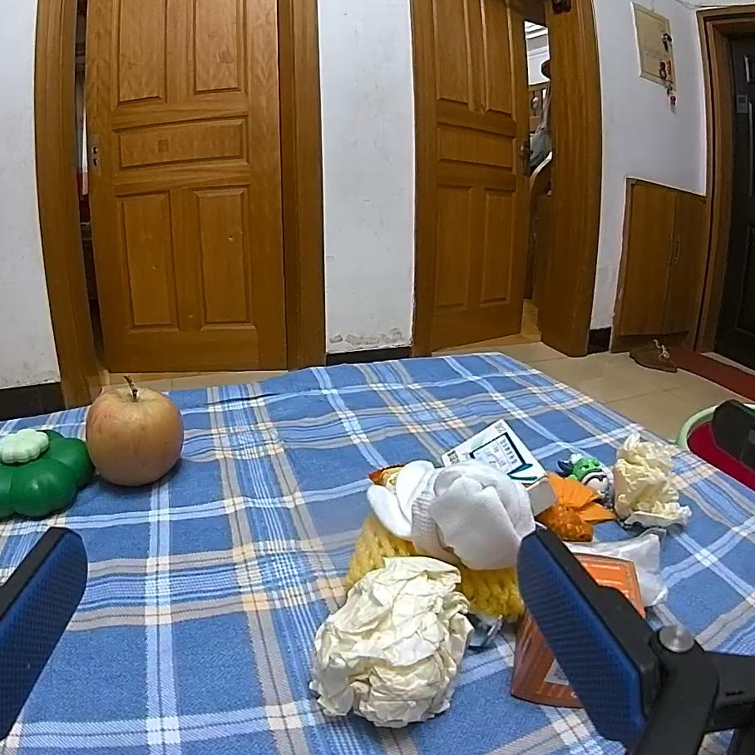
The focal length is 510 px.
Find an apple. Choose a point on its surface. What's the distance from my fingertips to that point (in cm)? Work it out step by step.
Where the fingertips would meet: at (305, 516), depth ≈ 13.1 cm
Apple: at (134, 425), depth ≈ 30.7 cm
Forward = object depth − fingertip depth = 30.7 − 13.1 = 17.6 cm
Right of the fingertips ≈ -10.7 cm
Down from the fingertips ≈ -0.9 cm
Total distance = √(forward² + right² + down²) = √(17.6² + (-10.7)² + (-0.9)²) = 20.6 cm
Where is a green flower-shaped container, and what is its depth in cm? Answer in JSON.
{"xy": [46, 486], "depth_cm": 28.6}
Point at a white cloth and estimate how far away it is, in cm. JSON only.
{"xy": [387, 654], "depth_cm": 14.8}
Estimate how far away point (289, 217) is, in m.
1.797
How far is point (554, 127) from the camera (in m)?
2.009
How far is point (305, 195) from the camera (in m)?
1.679
